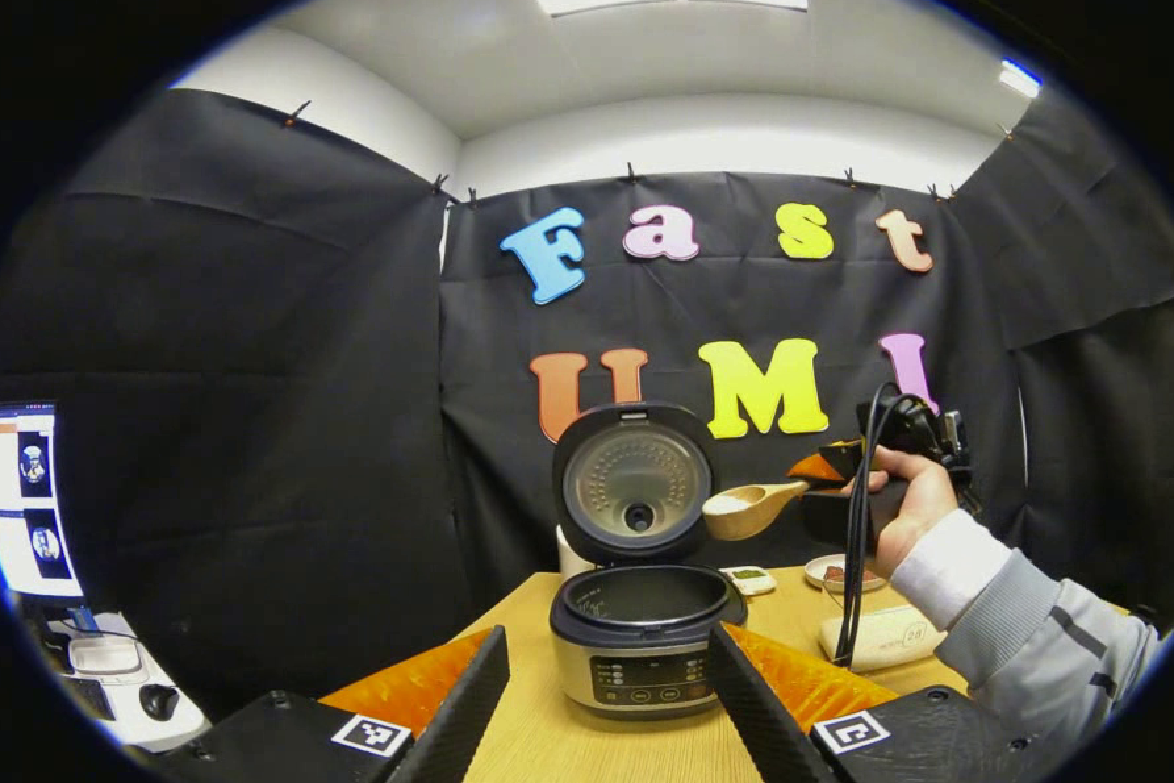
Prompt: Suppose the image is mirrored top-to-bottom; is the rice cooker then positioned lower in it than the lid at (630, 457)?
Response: no

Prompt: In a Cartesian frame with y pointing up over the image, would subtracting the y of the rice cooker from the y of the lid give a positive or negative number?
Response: positive

